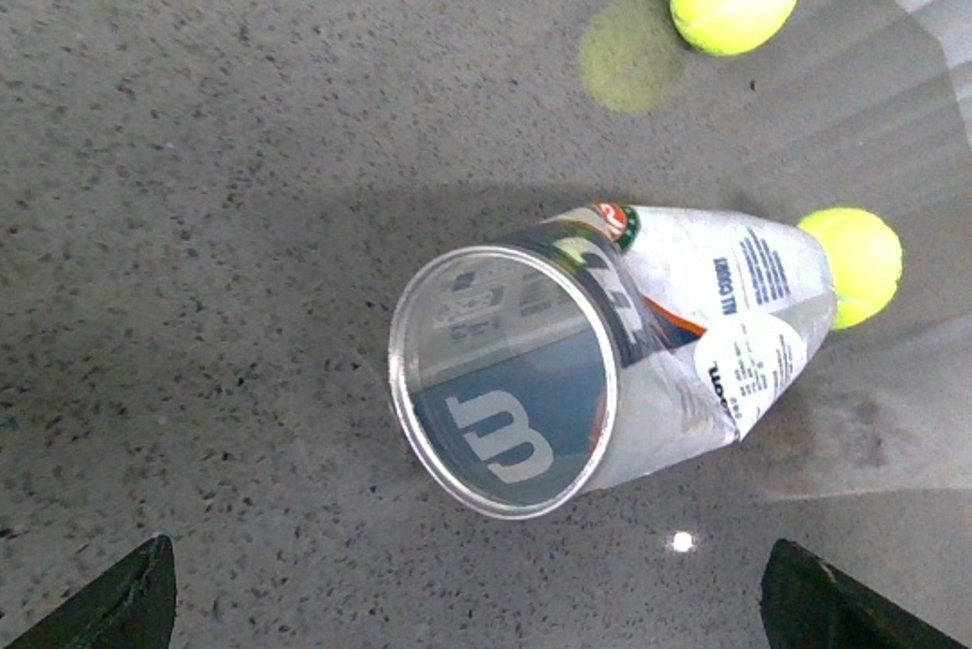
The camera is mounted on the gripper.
the yellow-green ball at [726, 13] left/right from fingers - 17.1 centimetres to the right
remaining stroke from the gripper tips to the yellow-green ball at [726, 13] - 36.5 centimetres
Hand cam up/down from the tool axis for the yellow-green ball at [726, 13] - up
